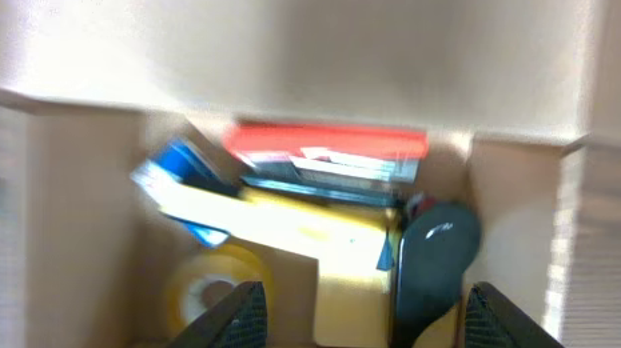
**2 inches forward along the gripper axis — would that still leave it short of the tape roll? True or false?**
True.

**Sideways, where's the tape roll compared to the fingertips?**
2.7 inches left, approximately.

